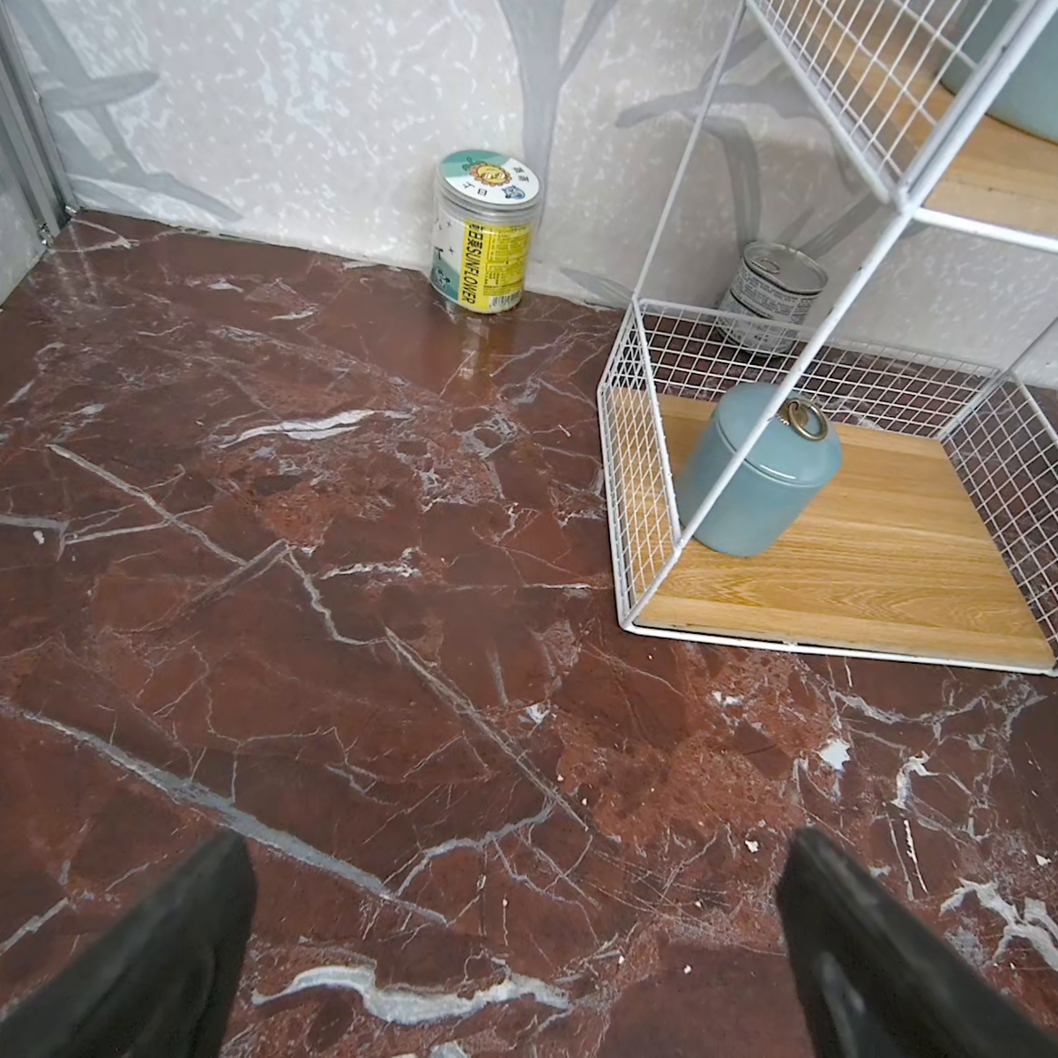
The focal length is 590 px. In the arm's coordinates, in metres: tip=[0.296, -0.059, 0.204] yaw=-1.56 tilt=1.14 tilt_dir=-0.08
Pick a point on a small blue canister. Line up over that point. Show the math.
Small blue canister: pixel (792, 465)
Where the gripper would land: (422, 960)
Error right in the picture ≈ 0.174 m
Error up in the picture ≈ 0.204 m
Picture right, in the arm's axes = (cos(yaw), sin(yaw)) = (cos(-1.56), sin(-1.56)) = (0.011, -1.000)
Picture up, in the arm's axes = (-sin(yaw), cos(yaw)) = (1.000, 0.011)
Move = error right × picture right + error up × picture up = 0.174 × (0.011, -1.000) + 0.204 × (1.000, 0.011) = (0.206, -0.172) m
Target = tip + move = (0.296, -0.059) + (0.206, -0.172) = (0.502, -0.231) m
Length of the move = √(0.206² + (-0.172)²) = 0.268 m
Lined up already (within 0.02 m)? 0.268 ≥ 0.02, so no
